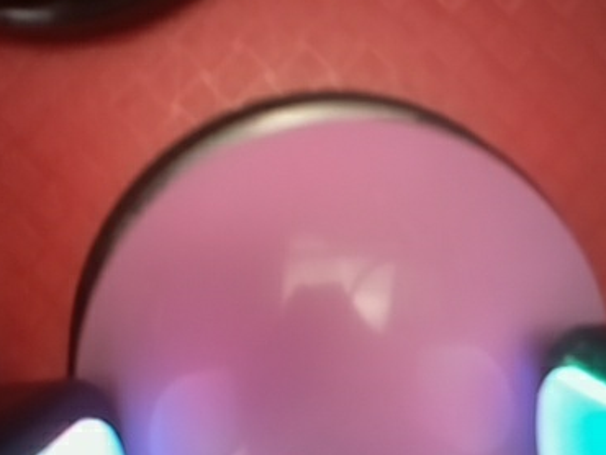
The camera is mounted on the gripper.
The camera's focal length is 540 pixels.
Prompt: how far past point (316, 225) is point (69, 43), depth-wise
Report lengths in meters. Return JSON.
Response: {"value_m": 0.027}

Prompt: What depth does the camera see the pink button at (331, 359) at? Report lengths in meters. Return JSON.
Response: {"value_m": 0.074}

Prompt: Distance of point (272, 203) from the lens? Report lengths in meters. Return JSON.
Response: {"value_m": 0.072}

